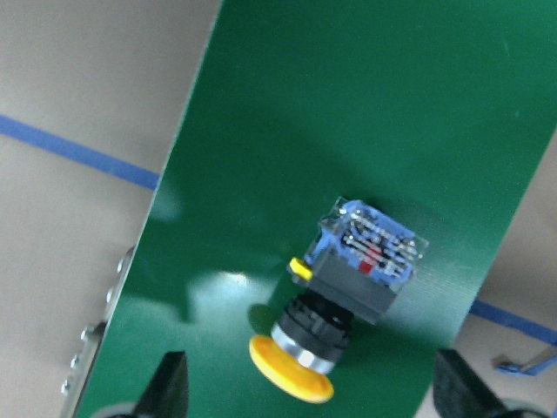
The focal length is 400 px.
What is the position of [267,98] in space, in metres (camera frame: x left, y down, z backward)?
(0.006, -0.044, -0.160)

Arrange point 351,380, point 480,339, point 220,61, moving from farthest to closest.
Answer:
point 480,339, point 351,380, point 220,61

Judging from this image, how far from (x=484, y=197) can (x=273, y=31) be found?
113 mm

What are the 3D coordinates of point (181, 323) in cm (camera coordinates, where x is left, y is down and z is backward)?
(4.3, 5.0, -17.4)

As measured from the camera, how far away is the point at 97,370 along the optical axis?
17.4 cm

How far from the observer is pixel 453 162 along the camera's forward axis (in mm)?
172

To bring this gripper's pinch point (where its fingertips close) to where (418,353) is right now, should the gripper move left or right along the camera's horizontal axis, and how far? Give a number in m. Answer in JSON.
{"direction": "right", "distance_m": 0.051}

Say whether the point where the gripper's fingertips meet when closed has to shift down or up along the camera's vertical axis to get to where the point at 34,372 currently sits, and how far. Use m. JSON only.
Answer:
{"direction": "down", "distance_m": 0.043}

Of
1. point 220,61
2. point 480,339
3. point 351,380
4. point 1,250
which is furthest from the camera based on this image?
point 480,339

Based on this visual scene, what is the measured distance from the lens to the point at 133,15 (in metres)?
0.219

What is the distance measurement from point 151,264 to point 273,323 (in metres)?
0.058

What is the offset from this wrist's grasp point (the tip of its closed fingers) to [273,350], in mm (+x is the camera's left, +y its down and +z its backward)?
(15, 0, -7)

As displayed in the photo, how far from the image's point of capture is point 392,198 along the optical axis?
17.2 centimetres

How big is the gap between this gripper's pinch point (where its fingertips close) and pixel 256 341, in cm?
2.6

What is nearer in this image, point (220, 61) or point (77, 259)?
point (220, 61)

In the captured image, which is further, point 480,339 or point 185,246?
point 480,339

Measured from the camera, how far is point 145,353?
0.572 feet

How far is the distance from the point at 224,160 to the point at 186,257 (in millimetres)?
44

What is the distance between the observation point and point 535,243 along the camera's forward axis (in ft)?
0.860

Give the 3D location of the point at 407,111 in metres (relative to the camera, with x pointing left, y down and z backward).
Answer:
(-0.052, -0.040, -0.166)

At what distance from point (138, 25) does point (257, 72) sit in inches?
4.06

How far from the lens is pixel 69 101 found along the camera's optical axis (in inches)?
8.79

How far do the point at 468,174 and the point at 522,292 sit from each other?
0.142m

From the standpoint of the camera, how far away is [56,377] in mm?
249

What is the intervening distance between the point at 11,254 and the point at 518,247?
31.3 centimetres

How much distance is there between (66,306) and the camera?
9.54 inches

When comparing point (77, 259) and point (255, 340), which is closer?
point (255, 340)
